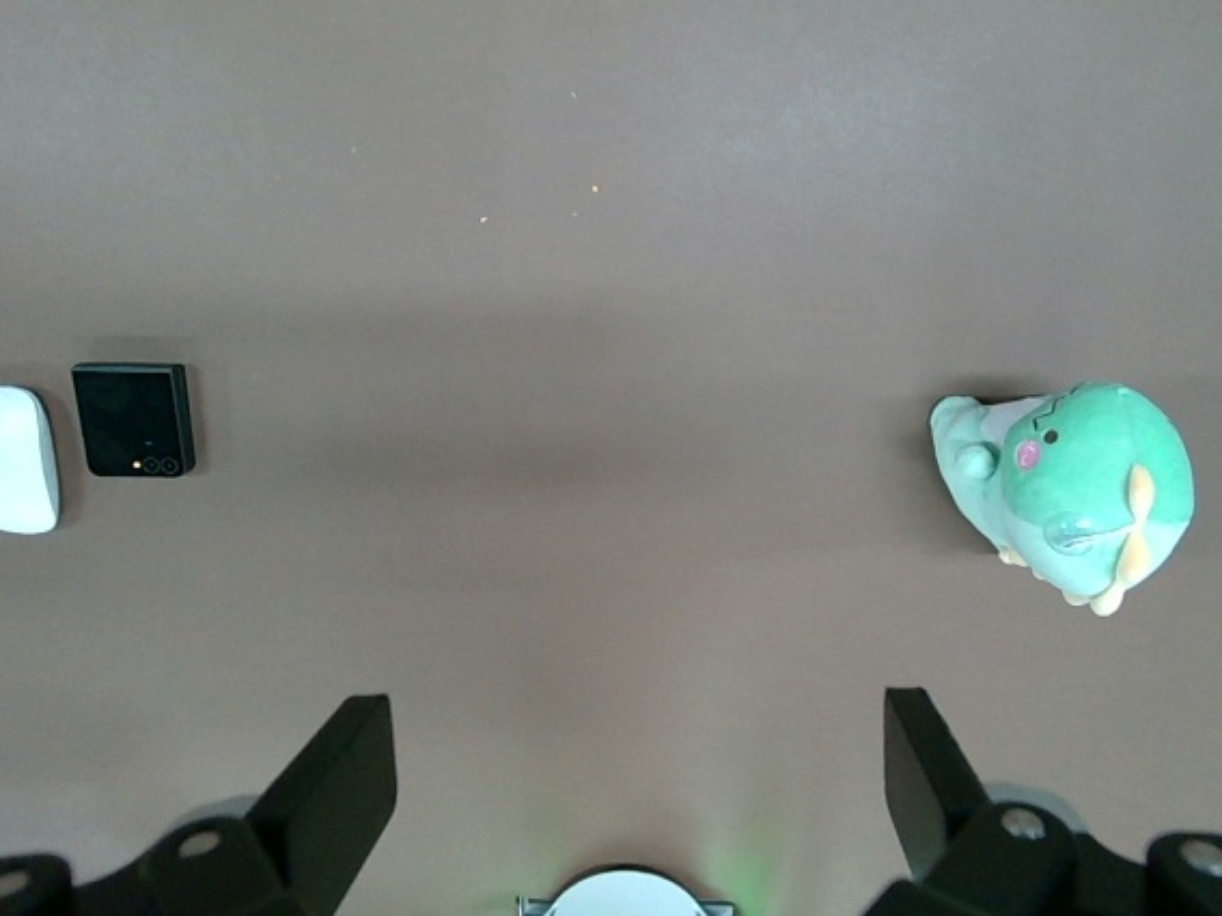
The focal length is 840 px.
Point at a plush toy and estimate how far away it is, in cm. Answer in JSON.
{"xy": [1074, 479], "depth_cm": 45.5}
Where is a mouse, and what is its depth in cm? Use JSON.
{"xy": [31, 505], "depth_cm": 60.5}
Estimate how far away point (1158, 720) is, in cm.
68.1
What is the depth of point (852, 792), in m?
0.693
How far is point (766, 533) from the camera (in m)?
0.637
